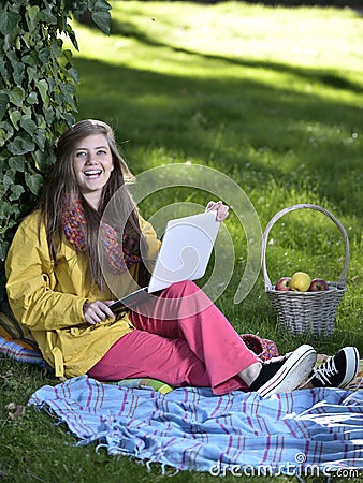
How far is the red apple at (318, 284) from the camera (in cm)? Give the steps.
Edge pixels: (310, 286), (328, 286)
True size ≈ 8.3 cm
Size in pixels = 328 − 310 = 18 px
Focal length ≈ 1710 px
Depth = focal length × true size / size in pixels = 1710 × 8.3 / 18 = 788.5 cm
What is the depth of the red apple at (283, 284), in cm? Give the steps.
Edge pixels: (275, 285), (289, 285)
True size ≈ 6.6 cm
Size in pixels = 289 − 275 = 14 px
Depth = focal length × true size / size in pixels = 1710 × 6.6 / 14 = 806.1 cm
